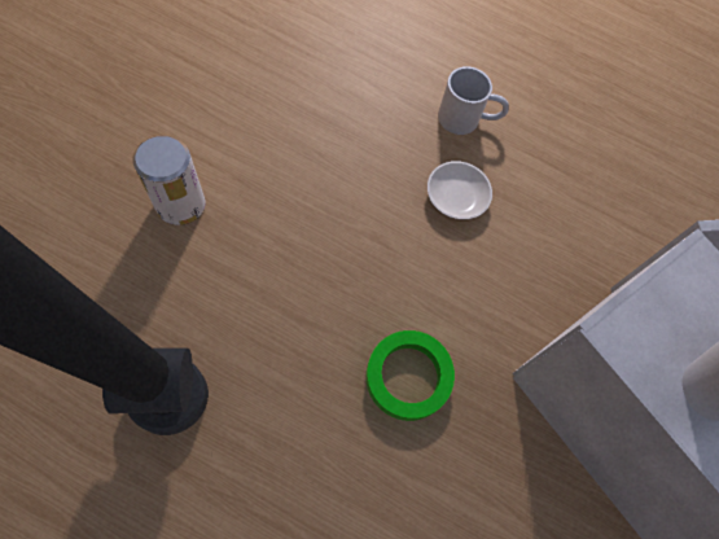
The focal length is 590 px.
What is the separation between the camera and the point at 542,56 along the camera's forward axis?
3.287ft

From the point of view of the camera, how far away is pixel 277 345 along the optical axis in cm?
77.2

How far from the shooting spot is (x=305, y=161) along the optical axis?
2.894 ft

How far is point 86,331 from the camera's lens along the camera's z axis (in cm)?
39.8

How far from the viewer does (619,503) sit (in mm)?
708

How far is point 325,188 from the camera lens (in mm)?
867

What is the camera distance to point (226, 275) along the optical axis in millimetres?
804

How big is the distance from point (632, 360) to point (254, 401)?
0.443m

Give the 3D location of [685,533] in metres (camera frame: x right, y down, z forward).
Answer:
(0.350, 0.283, 0.613)

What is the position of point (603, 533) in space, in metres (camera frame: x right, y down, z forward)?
(0.299, 0.324, 0.709)

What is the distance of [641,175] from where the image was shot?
3.021ft

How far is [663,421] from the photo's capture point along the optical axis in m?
0.546

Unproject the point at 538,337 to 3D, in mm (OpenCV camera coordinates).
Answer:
(248, 94, 801)
